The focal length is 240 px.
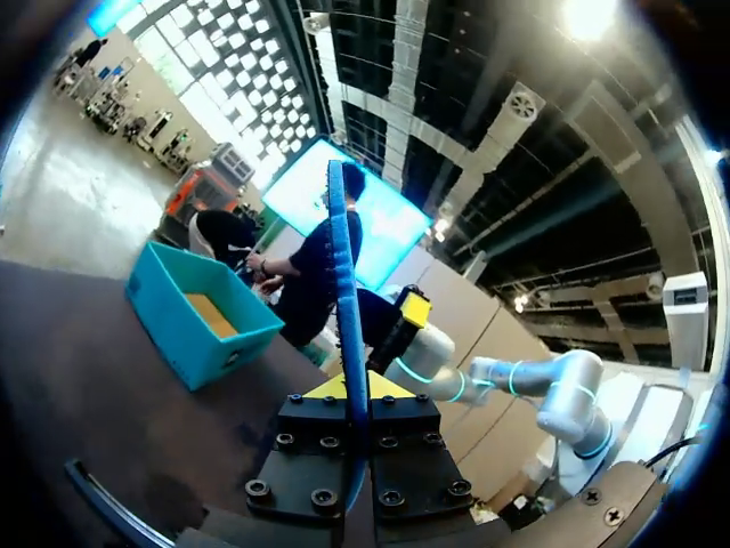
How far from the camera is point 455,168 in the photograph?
4867 mm

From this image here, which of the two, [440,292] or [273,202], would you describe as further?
[440,292]

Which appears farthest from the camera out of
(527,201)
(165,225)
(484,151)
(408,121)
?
(408,121)

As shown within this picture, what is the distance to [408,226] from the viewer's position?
157.9cm

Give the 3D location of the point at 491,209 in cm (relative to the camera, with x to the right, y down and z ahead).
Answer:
(311.8, -170.5, 512.4)

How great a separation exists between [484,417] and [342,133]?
745.0cm

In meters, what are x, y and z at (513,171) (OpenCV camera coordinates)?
(3.006, -2.145, 3.779)

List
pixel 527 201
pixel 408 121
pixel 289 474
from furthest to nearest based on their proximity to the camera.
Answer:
pixel 408 121 > pixel 527 201 > pixel 289 474

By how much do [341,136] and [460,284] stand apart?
635.5cm

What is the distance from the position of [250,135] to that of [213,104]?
4.982ft

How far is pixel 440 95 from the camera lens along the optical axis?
347.1 cm

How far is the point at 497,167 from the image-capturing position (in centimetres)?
401.8

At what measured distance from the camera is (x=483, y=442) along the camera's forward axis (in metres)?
1.85

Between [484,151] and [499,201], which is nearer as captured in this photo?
[484,151]

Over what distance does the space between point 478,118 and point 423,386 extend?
481.9 cm

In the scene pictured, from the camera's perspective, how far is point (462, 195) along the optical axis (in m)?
5.20

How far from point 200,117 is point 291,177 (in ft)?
18.14

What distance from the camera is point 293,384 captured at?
69.7cm

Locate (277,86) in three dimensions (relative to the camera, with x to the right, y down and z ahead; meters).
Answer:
(-2.371, -5.371, 4.796)

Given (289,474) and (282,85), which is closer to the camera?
(289,474)

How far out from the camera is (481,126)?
3478 millimetres

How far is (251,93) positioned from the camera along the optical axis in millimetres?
4430

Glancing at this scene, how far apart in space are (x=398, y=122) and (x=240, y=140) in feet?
13.89
